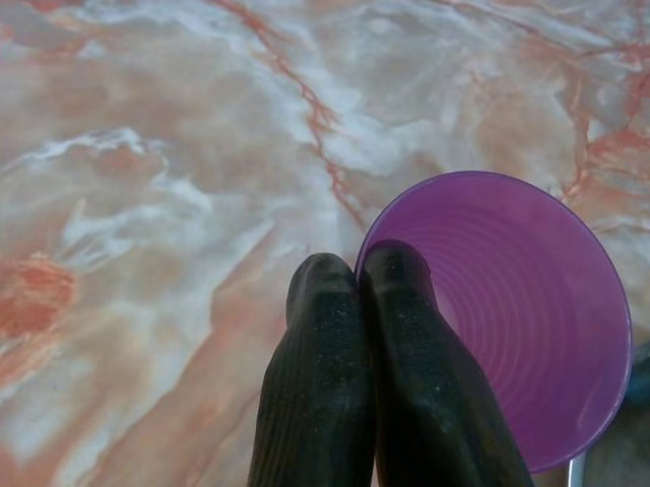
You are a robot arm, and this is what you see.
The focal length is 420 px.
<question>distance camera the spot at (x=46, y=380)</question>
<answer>Somewhere near 17.6 cm.</answer>
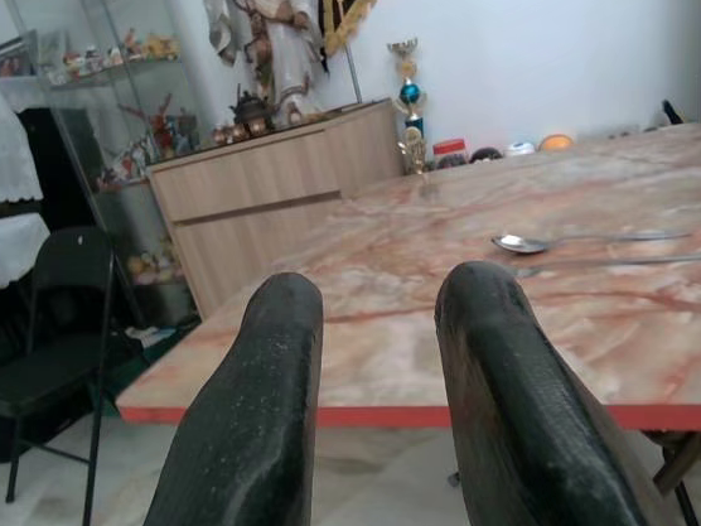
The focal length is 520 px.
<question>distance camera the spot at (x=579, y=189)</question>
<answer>Somewhere near 71.8 cm.</answer>
